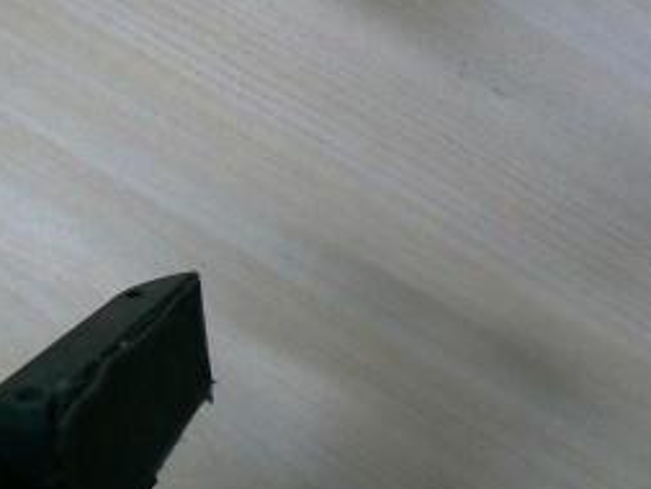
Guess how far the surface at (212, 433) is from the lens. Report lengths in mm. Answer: 138 mm.
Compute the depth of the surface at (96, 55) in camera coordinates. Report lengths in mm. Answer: 143 mm.
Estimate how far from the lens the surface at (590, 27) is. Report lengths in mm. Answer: 125 mm.
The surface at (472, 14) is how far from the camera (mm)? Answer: 129 mm.
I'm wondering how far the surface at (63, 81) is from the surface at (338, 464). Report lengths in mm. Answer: 112 mm.
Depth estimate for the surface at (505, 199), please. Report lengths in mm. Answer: 128 mm.
